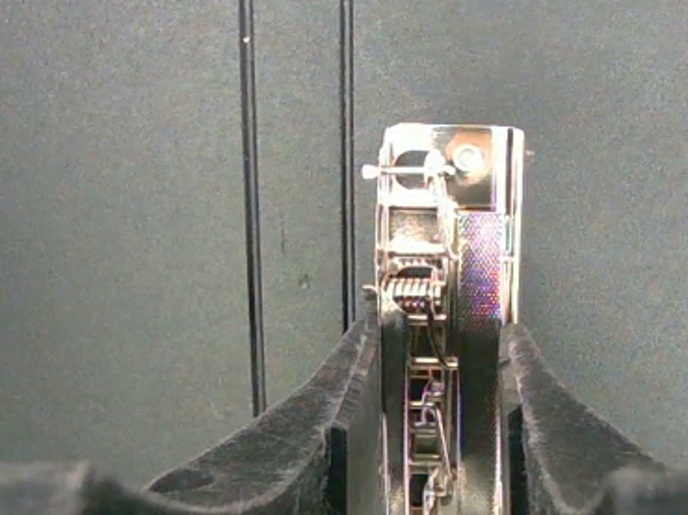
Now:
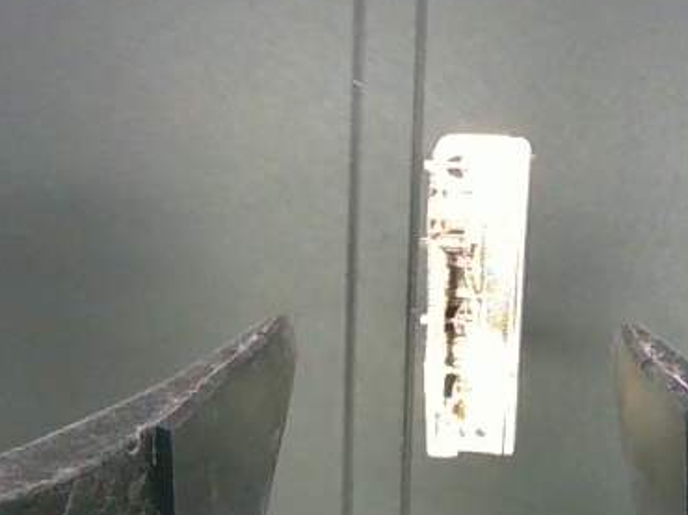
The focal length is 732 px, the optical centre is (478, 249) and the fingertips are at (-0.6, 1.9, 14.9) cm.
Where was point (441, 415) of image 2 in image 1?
out of view
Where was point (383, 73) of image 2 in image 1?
[289, 24]
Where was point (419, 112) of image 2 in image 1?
[348, 84]
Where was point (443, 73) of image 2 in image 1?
[380, 24]
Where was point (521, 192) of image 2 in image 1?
[512, 208]
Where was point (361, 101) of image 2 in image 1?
[256, 68]
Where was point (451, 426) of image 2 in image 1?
out of view
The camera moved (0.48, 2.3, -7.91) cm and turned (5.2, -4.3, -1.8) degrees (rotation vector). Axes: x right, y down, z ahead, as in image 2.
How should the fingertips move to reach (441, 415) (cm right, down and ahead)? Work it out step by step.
In image 1: out of view, so can't triangulate
Depth by eye ≈ 23.3 cm
Right of the camera = (x - centre x) · depth / focal length = (441 - 478) · 23.3 / 732 = -1.2 cm
Down from the camera = (y - centre y) · depth / focal length = (415 - 249) · 23.3 / 732 = 5.3 cm
From the fingertips = (right, down, depth) - fingertips = (-1.2, 5.3, 23.3) - (-0.6, 1.9, 14.9) = (-0.6, 3.4, 8.4) cm
Between the fingers? no
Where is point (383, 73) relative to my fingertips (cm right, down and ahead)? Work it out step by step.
In image 1: (289, 24)
Lens distortion: small
With the camera's turn undone = (289, 24) rotated by (-5.2, 4.3, 1.8) degrees = (356, 93)
Disparity in x = 356 - 383 = -27 px
Pixels from centre = 356 - 478 = -122 px
Depth = (focal length · move right - pixels from centre · move ahead) / disparity = (732 · 0.48 - (-122) · (-7.91)) / (-27) = (351.36 - 965.02) / (-27) = -613.66 / (-27) = 22.7 cm
Right of the camera = (x - centre x) · depth / focal length = (383 - 478) · 22.7 / 732 = -2.9 cm
Down from the camera = (y - centre y) · depth / focal length = (73 - 249) · 22.7 / 732 = -5.5 cm
From the fingertips = (right, down, depth) - fingertips = (-2.9, -5.5, 22.7) - (-0.6, 1.9, 14.9) = (-2.3, -7.4, 7.8) cm
Between the fingers? no
